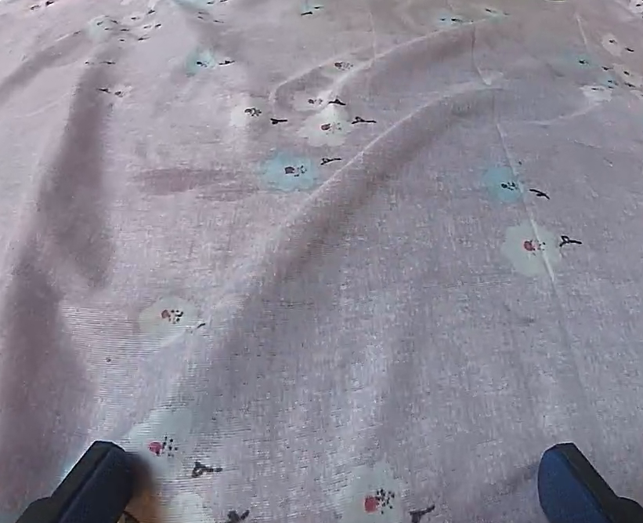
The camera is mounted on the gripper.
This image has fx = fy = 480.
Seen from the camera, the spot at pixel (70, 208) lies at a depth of 16.0 centimetres.
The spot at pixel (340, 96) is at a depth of 20.7 centimetres.
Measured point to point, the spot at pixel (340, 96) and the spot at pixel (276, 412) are 14.5 centimetres apart.
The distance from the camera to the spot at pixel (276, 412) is 11.7 centimetres.
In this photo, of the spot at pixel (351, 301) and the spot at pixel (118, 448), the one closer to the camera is the spot at pixel (118, 448).
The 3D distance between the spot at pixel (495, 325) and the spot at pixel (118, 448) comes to 10.8 centimetres.
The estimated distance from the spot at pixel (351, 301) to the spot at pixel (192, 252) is 5.4 centimetres.
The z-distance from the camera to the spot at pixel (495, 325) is 13.3 centimetres.
